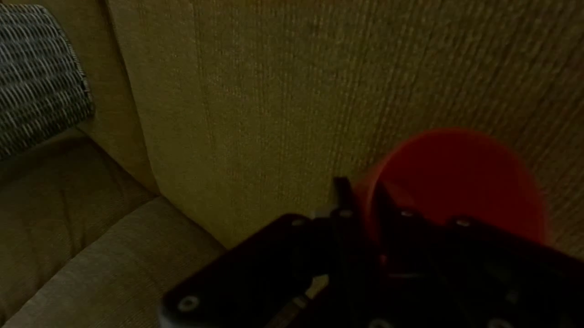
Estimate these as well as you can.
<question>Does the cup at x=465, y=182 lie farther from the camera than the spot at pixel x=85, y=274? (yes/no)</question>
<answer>No</answer>
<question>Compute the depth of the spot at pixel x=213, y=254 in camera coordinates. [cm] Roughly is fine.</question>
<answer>46</answer>
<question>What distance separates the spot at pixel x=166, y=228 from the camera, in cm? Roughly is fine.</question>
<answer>51</answer>
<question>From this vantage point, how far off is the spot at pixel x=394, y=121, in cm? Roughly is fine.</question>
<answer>19</answer>
